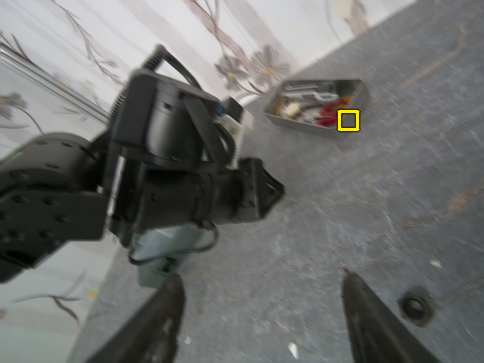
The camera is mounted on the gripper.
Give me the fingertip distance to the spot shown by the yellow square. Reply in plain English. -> Straight-line range from the fingertips to the spot shown by the yellow square: 280 mm.
